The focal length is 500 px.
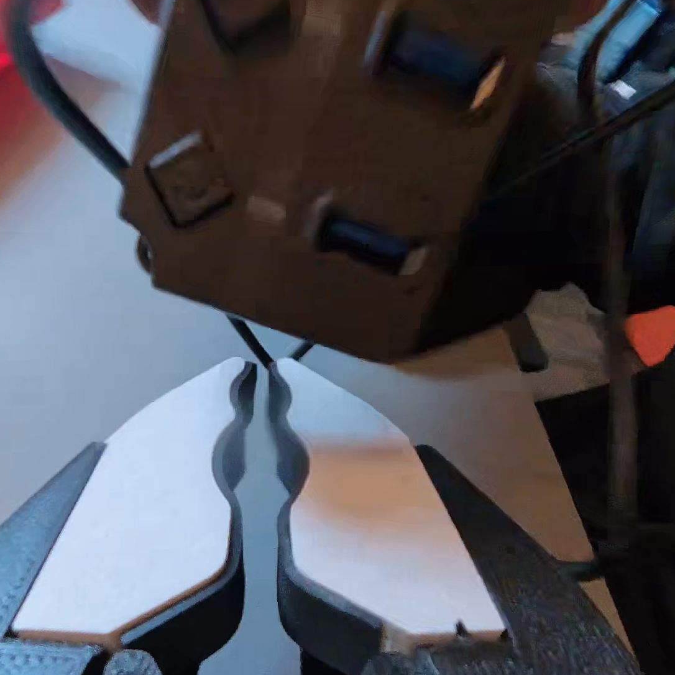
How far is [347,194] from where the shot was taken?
0.236 ft

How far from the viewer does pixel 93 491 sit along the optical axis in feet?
0.250

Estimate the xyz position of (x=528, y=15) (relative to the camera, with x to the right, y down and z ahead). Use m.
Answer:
(0.021, -0.037, 0.068)

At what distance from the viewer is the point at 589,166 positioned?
351mm

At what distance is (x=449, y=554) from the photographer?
74 mm

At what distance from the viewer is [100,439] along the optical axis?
17.4 centimetres

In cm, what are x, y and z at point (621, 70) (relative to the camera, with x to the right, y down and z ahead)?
(30.4, -28.6, 65.6)

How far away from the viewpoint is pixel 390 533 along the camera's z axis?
7.6 cm

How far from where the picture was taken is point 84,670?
51mm

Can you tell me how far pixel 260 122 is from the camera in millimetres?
69

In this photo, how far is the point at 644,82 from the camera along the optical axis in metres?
0.394
